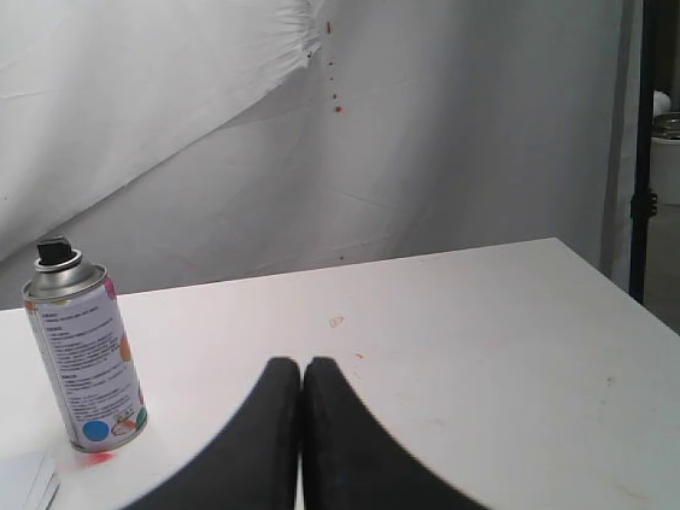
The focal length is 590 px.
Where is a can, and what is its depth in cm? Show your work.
Pixel: (70, 298)
Endpoints: (51, 239), (115, 446)
Size in pixels = √((115 − 51)² + (446 − 239)²) = 217 px
Real size ≈ 16.1 cm
Depth = focal length × real size ÷ size in pixels = 590 × 16.1 ÷ 217 = 43.8 cm
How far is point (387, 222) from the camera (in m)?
1.001
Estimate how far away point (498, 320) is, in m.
0.549
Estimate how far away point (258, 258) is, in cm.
102.2
